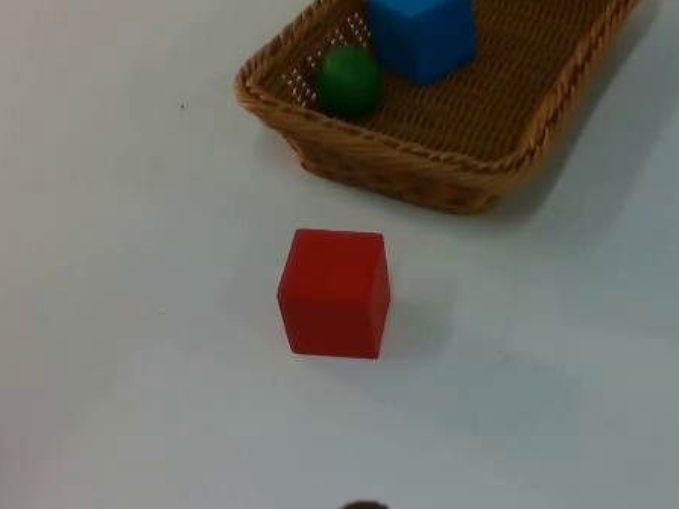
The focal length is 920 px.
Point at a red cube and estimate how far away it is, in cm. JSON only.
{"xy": [334, 292], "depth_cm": 45.5}
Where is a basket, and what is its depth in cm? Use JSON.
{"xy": [448, 177], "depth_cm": 50.1}
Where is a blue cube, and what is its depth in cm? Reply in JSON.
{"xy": [421, 25], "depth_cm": 58.8}
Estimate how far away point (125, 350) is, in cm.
50.2
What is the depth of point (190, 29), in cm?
70.5
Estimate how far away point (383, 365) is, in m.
0.488
